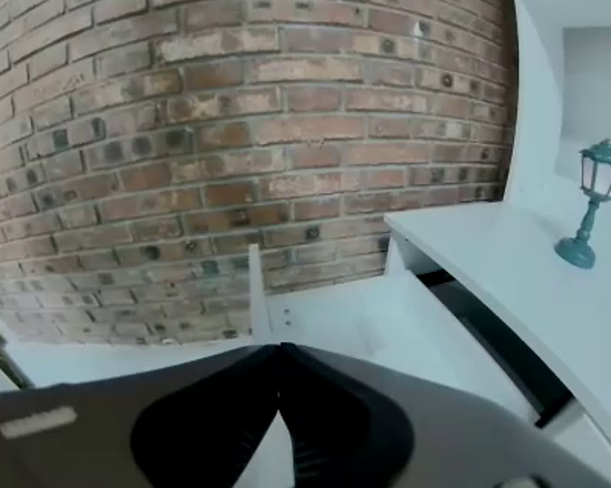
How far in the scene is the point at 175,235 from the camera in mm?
478

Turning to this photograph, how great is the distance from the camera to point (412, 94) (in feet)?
1.49

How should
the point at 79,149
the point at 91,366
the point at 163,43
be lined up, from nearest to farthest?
the point at 163,43 → the point at 79,149 → the point at 91,366

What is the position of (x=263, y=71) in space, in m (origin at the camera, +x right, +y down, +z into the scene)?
(-0.074, -0.326, 0.371)

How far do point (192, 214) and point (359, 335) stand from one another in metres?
0.42

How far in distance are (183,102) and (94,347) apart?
0.81m

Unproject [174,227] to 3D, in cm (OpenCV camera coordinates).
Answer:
(-29.2, -3.5, 46.9)

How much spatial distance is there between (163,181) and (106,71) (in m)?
0.26

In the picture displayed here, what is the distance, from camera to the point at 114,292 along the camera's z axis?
50.2 cm

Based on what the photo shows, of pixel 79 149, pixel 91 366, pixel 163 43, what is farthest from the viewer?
pixel 91 366

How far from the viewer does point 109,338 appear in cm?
56.9

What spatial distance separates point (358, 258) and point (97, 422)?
627mm

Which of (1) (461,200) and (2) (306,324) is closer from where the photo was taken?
(2) (306,324)

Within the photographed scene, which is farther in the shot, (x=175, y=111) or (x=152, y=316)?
(x=152, y=316)

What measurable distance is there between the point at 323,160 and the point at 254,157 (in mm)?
147

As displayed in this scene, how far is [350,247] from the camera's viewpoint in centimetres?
60.7

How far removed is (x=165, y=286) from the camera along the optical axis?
53.0cm

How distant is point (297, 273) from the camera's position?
0.60m

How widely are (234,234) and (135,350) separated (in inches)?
21.07

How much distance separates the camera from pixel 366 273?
2.173 feet

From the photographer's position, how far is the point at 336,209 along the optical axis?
0.55 metres

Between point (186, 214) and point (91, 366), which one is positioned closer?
point (186, 214)

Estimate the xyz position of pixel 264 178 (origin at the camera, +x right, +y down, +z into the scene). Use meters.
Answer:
(-0.084, -0.137, 0.470)
